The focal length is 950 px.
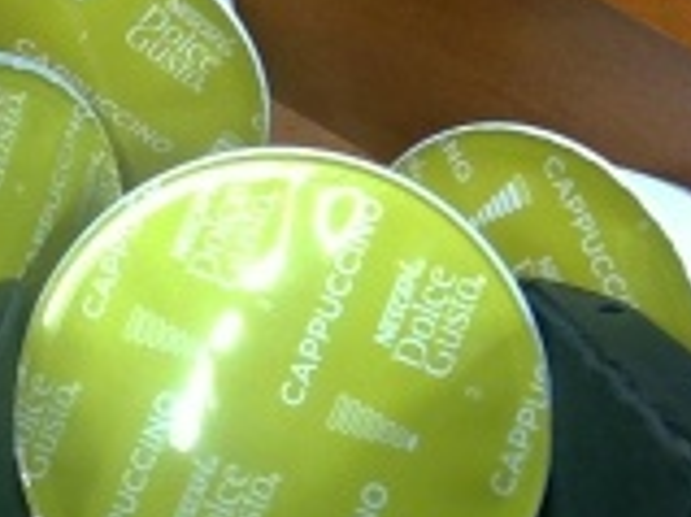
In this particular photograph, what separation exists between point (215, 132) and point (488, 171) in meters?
0.031

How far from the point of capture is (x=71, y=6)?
0.320ft

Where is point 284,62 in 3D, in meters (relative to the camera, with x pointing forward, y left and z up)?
(0.135, 0.009, 0.028)

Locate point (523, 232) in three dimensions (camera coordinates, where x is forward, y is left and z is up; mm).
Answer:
(108, -19, 3)

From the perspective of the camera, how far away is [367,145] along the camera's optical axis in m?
0.142

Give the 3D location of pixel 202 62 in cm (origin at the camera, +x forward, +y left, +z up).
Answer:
(10.3, 1.6, 2.1)

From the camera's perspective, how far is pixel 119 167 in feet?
0.366

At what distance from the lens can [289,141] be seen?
141 millimetres

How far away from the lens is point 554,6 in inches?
4.43

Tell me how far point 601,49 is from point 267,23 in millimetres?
43

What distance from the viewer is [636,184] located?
0.397 feet

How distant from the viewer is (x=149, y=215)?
0.265ft

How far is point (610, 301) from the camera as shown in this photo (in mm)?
91

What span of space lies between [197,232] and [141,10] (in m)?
0.031

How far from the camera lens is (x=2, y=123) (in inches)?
3.58
